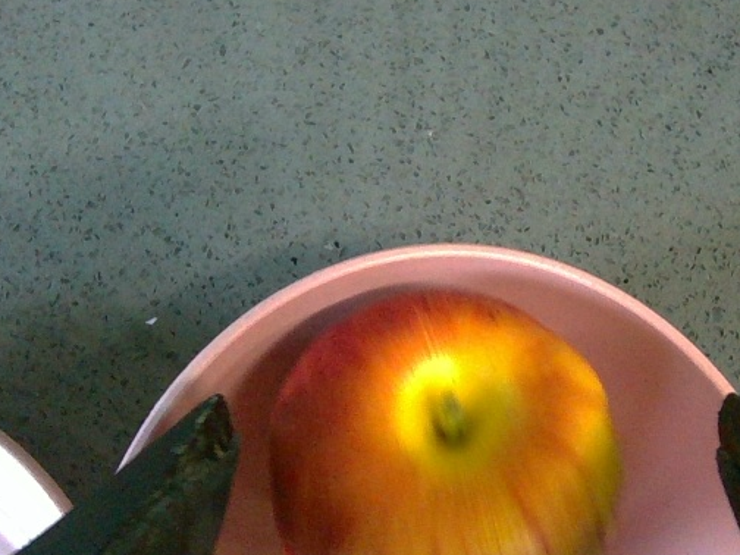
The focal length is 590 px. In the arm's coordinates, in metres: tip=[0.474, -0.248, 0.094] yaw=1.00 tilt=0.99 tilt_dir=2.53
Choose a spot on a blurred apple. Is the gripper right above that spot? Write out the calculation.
Blurred apple: at (442, 464)
Where the gripper would land: (463, 403)
Gap right in the image ≈ -0.004 m
Gap up in the image ≈ -0.011 m
Image right, in the arm's axes = (cos(yaw), sin(yaw)) = (cos(1.00), sin(1.00)) = (0.540, 0.841)
Image up, in the arm's axes = (-sin(yaw), cos(yaw)) = (-0.841, 0.540)
Move = gap right * image right + gap up * image up = -0.004 * (0.540, 0.841) + (-0.011) * (-0.841, 0.540) = (0.007, -0.009) m
New position = tip + move = (0.474, -0.248) + (0.007, -0.009) = (0.481, -0.257) m
Distance to move = sqrt(0.007^2 + (-0.009)^2) = 0.011 m
Lined up (within 0.02 m)? 0.011 < 0.02, so yes
